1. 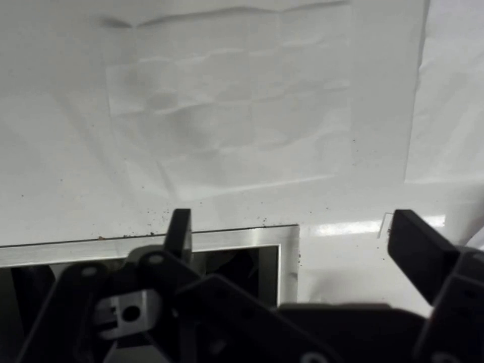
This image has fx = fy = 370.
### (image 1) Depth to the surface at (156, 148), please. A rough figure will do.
approximately 27 cm

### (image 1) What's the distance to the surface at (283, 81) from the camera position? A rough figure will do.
approximately 27 cm

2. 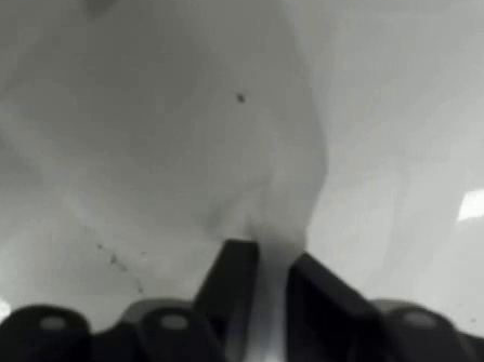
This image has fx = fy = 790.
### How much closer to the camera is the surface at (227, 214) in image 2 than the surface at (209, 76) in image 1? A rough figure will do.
8 cm

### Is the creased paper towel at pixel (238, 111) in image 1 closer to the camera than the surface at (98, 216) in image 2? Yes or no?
no

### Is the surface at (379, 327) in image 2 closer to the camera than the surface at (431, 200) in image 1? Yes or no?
yes

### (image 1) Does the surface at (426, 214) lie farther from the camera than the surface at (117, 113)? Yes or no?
yes

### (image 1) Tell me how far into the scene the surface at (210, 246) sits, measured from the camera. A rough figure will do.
approximately 30 cm

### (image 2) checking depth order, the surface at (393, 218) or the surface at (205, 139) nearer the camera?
the surface at (205, 139)

